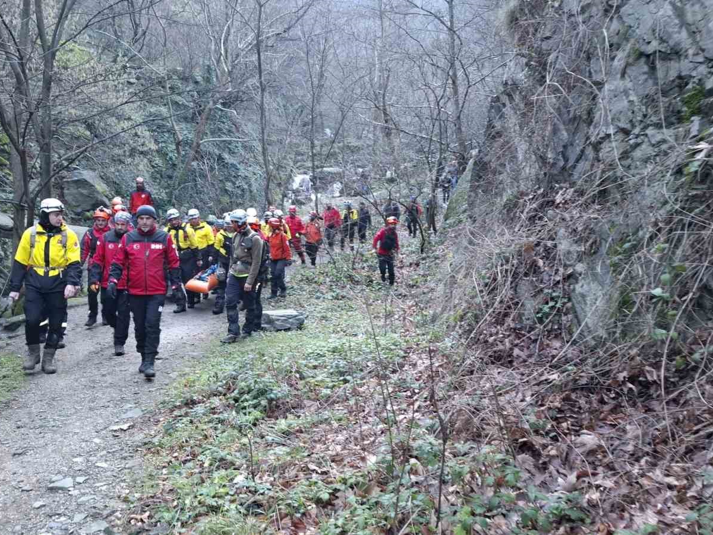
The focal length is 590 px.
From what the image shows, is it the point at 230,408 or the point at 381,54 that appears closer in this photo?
the point at 230,408

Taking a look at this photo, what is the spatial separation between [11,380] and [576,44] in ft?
28.9

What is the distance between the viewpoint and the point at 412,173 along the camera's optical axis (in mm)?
19888

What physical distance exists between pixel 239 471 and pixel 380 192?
19207mm

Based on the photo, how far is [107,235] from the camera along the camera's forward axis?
8.84 m

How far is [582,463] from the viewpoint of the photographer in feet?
13.9

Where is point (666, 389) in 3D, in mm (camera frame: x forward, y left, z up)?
(4627, -2452, -959)

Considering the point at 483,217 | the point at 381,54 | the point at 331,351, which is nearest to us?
the point at 331,351

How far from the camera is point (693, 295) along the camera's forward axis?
485cm

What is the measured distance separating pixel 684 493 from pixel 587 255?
122 inches

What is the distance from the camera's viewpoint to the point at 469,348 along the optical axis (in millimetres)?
6772

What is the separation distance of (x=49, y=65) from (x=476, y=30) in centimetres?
1105

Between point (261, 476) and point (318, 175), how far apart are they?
936 inches

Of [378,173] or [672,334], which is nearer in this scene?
[672,334]

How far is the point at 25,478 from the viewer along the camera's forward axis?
515cm

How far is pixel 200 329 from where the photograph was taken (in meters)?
10.9

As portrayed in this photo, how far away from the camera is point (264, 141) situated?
18.8 meters

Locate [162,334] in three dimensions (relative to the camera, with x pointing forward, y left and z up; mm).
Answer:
(10262, 3365, -1160)

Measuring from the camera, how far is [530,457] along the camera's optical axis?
14.6ft

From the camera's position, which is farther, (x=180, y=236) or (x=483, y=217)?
(x=180, y=236)

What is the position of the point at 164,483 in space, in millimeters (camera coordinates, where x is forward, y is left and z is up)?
(4954, 1605, -1810)

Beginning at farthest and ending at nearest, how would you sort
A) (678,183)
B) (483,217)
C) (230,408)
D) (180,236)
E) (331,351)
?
(180,236)
(483,217)
(331,351)
(230,408)
(678,183)

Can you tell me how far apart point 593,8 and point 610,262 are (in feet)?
13.4
